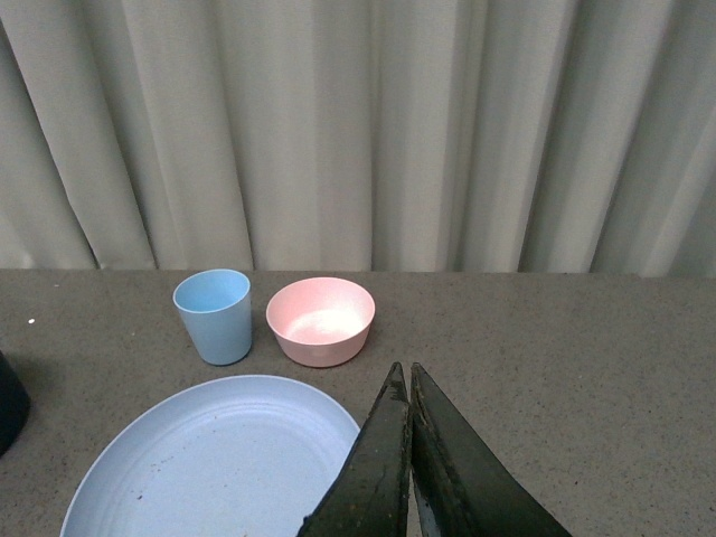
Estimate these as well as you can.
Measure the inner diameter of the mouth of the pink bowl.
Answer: 12cm.
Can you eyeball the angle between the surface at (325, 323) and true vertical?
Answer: 74°.
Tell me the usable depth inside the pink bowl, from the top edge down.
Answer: 5cm.
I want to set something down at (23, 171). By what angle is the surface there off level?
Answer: 86°.
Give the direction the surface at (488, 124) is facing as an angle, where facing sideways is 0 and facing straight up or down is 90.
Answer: 1°.
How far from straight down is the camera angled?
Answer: 58°.
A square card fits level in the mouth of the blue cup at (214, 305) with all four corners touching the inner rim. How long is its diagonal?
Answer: 7cm.
